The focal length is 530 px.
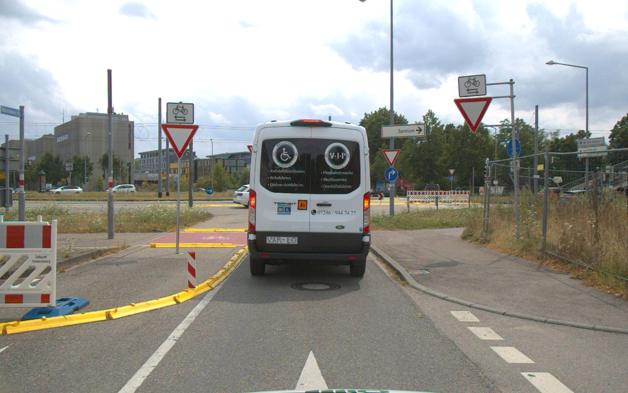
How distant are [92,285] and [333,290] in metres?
3.64

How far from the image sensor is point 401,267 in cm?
971

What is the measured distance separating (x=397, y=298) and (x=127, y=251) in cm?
737

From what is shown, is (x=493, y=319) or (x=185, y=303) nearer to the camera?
(x=493, y=319)

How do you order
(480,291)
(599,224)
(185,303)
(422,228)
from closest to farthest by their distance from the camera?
1. (185,303)
2. (480,291)
3. (599,224)
4. (422,228)

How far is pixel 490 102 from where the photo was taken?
37.9 ft

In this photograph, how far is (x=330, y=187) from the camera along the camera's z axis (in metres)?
8.00

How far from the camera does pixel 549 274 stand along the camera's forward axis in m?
8.52

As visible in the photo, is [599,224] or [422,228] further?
[422,228]

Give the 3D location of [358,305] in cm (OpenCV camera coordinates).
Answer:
(53, 141, 696)

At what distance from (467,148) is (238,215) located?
182 feet

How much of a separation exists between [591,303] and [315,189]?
403 centimetres

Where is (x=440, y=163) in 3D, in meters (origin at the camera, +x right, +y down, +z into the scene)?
(18.17, -4.27, 79.10)

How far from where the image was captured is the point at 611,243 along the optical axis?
8.25 metres

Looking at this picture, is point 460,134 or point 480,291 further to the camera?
point 460,134

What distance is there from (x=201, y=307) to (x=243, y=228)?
12635 mm

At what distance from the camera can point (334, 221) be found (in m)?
7.94

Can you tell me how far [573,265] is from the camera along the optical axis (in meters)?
8.68

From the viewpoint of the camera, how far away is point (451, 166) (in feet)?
254

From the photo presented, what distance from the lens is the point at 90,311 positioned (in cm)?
640

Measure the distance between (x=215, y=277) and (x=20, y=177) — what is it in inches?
367

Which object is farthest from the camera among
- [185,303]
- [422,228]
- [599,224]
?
[422,228]

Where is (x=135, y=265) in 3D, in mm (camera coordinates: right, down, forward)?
(-3503, 1304, 10073)
